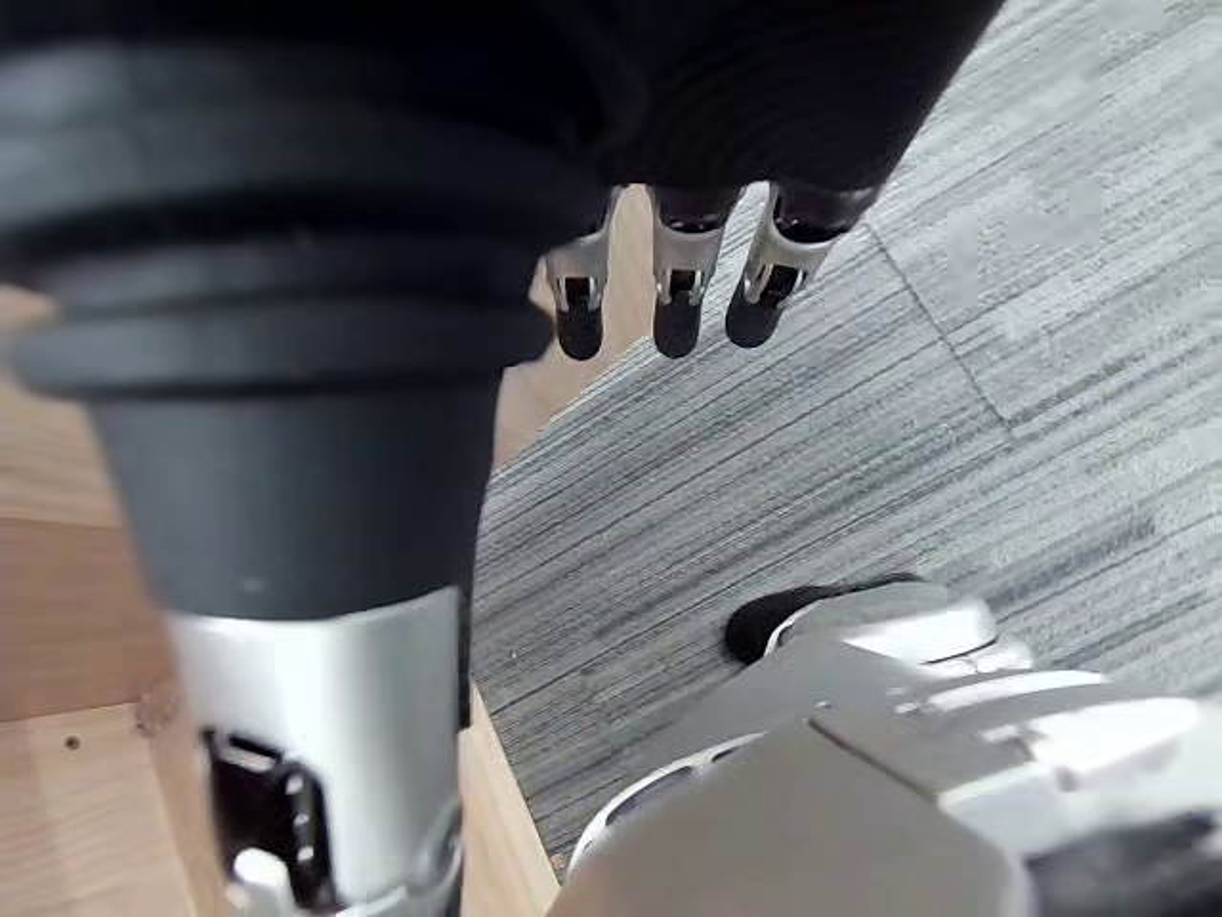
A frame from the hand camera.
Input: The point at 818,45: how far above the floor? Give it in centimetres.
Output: 56.0
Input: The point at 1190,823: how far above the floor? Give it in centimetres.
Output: 49.4
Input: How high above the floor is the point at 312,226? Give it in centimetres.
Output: 58.1
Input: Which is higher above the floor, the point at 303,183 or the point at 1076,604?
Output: point at 303,183
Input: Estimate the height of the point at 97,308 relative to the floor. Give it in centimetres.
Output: 58.3
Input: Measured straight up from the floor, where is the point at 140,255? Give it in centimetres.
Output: 58.3
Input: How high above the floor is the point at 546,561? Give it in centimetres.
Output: 0.0
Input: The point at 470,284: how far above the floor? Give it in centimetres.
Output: 57.1
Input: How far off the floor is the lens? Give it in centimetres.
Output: 61.1
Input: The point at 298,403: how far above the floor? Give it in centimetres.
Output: 57.6
